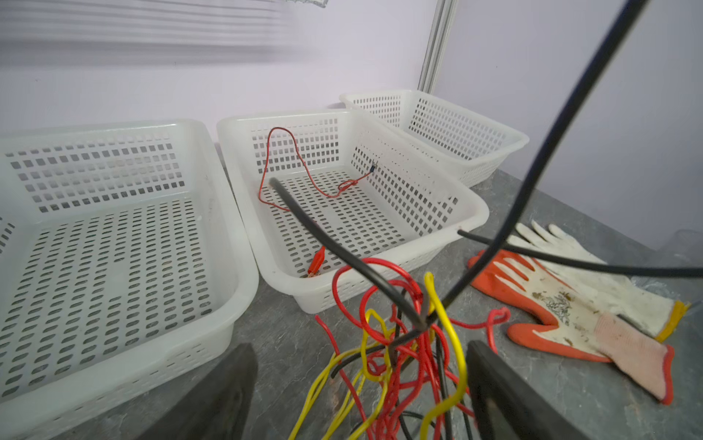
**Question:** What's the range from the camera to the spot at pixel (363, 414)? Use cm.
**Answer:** 21.4 centimetres, roughly.

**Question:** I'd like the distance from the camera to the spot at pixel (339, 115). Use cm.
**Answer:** It's 48.4 centimetres away.

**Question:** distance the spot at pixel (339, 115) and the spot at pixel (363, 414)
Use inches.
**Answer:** 17.3 inches

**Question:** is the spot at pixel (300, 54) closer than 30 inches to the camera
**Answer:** yes

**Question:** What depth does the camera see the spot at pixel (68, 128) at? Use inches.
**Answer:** 12.4 inches.

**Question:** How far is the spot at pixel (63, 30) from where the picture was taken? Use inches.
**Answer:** I'd estimate 12.4 inches.

